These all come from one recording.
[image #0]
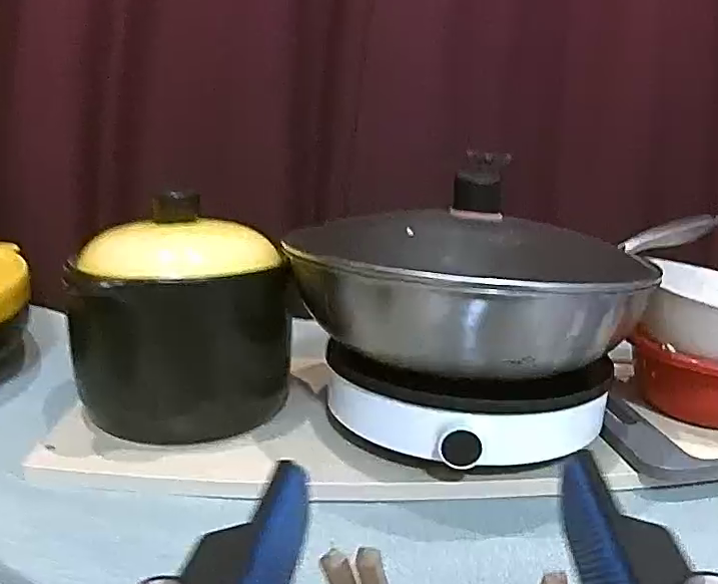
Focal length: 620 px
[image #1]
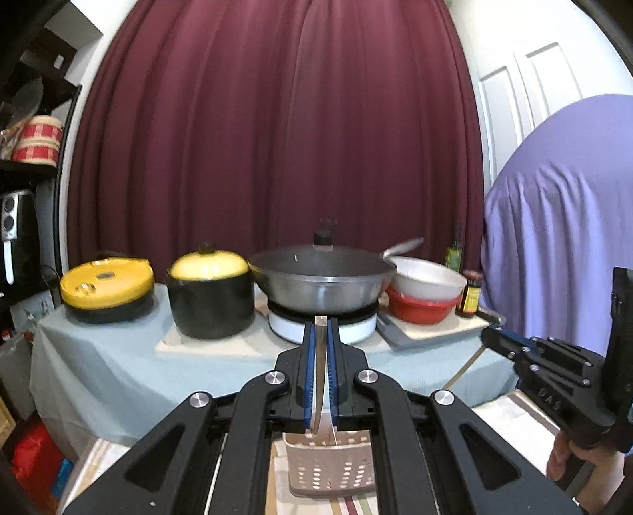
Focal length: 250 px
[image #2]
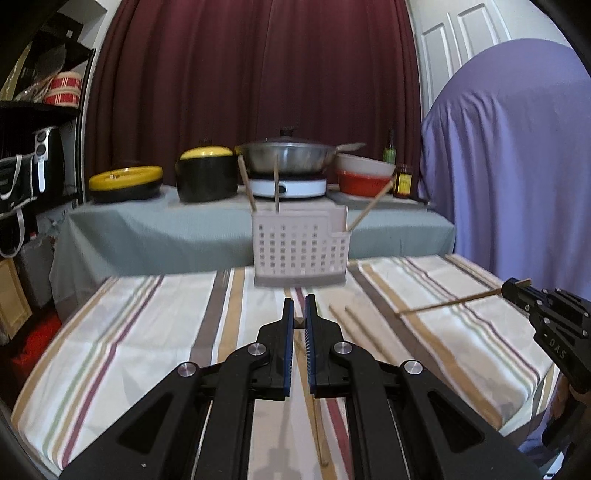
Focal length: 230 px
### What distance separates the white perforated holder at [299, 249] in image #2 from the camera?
~412mm.

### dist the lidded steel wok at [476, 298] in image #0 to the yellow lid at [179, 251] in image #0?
~241mm.

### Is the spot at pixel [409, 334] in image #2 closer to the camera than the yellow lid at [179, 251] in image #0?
Yes.

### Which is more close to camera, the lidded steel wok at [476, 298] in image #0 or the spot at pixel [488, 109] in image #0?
The lidded steel wok at [476, 298] in image #0.

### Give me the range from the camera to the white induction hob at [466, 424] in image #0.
~426mm.

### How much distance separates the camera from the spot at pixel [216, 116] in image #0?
~835mm.

